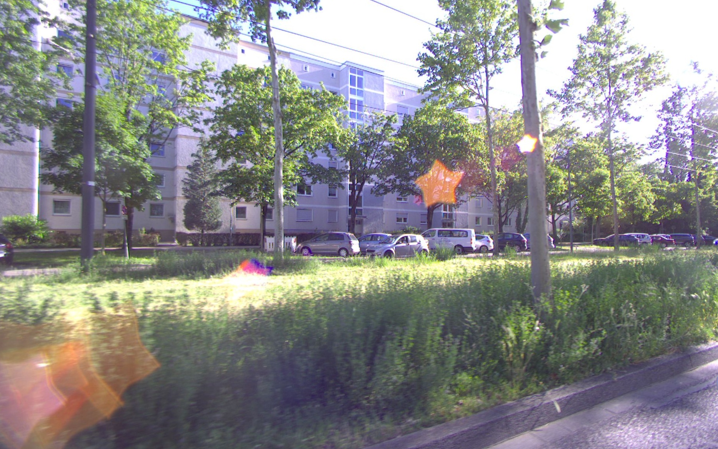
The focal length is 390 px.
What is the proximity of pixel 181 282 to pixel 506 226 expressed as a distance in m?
60.8

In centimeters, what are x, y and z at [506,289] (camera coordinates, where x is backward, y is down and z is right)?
(-473, 77, 182)

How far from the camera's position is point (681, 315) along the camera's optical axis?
205 inches

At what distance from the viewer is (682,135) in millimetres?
33383

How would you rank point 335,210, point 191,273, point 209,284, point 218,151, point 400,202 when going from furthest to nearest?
point 400,202 > point 335,210 > point 218,151 > point 191,273 > point 209,284

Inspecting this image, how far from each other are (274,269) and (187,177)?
2514 cm

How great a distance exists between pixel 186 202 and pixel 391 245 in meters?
19.9

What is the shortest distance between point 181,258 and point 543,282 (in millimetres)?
10068

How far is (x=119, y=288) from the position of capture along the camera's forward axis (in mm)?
8608

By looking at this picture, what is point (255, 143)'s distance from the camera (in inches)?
891

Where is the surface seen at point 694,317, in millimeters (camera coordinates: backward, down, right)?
(-5348, 1254, 4691)

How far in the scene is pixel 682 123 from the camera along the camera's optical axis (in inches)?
1287

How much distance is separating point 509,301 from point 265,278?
6.72 metres

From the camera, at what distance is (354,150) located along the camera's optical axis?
32.7m

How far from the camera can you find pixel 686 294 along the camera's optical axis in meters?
6.38

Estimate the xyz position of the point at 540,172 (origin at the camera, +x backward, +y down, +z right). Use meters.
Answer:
(-4.63, -0.61, 2.20)

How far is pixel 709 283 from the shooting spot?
246 inches

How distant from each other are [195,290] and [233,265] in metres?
3.04

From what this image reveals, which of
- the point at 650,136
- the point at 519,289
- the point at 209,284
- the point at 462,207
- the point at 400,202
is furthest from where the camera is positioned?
the point at 462,207

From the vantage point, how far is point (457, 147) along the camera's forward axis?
31.6 m

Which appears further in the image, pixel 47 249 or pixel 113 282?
pixel 47 249

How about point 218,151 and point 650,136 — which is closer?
point 218,151

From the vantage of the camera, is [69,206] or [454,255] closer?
[454,255]
